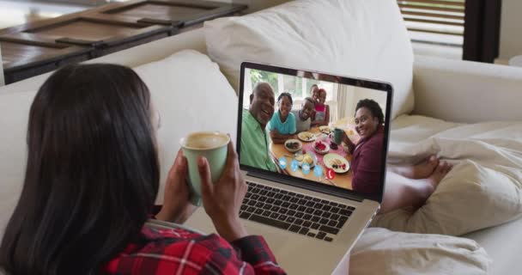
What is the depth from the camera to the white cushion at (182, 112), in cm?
153.0
